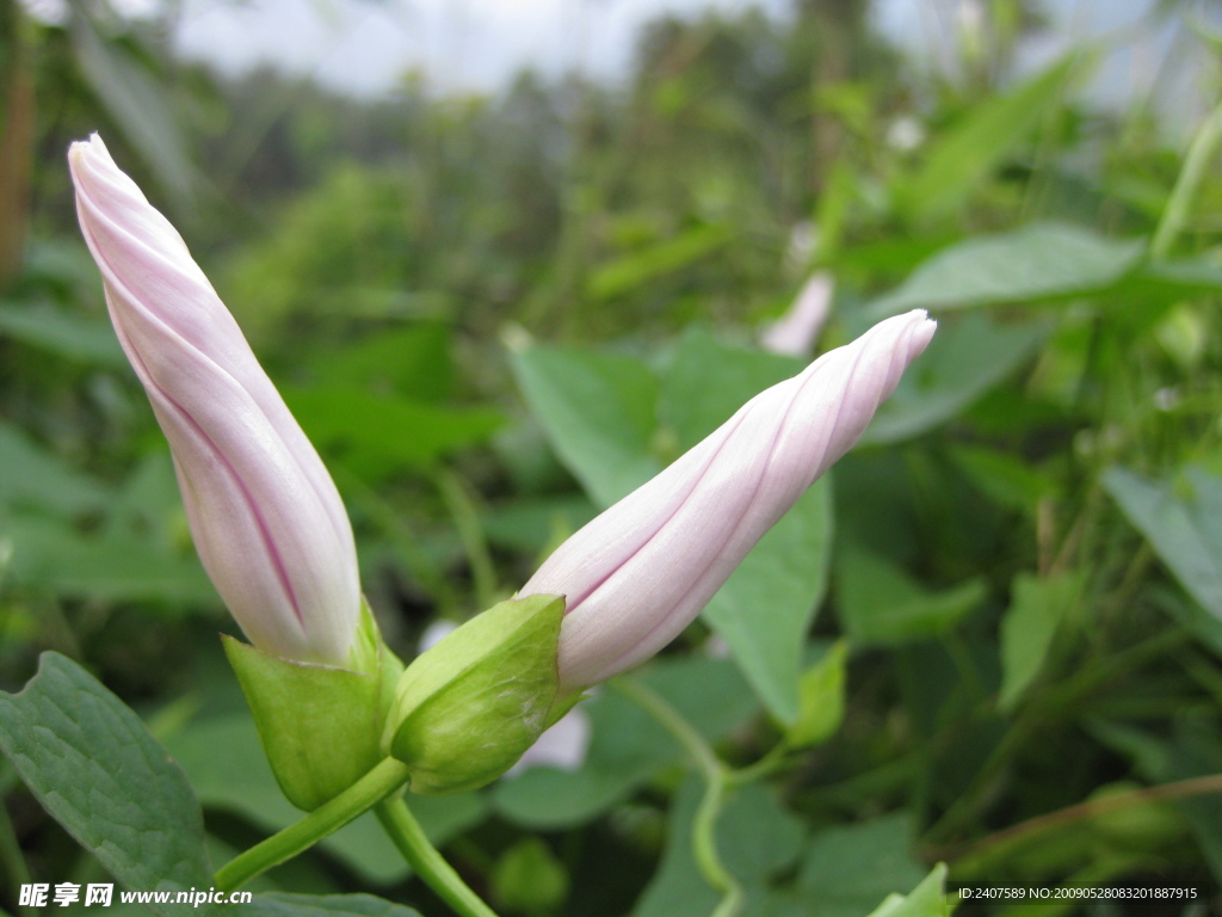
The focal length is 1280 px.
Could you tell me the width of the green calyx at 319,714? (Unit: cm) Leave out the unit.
1.0
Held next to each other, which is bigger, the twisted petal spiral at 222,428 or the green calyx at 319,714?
twisted petal spiral
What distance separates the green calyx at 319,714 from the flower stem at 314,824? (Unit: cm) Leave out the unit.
0.7
